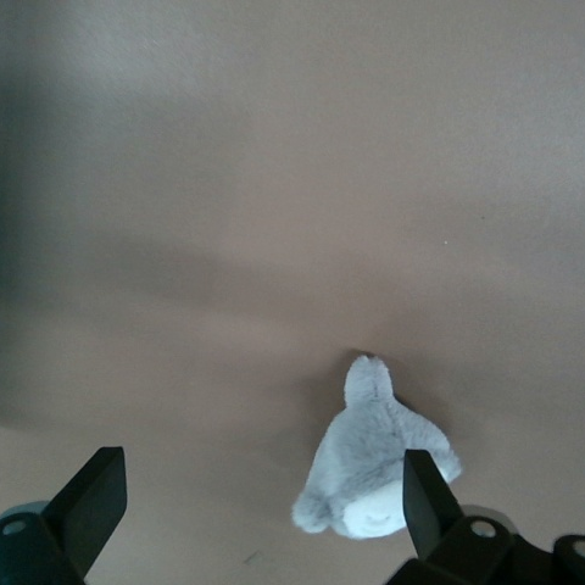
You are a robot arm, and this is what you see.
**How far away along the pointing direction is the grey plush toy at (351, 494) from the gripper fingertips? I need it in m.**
I'd say 0.100 metres.

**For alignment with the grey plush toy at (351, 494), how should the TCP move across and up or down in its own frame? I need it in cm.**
Go 4.3 centimetres right and 5.9 centimetres down.

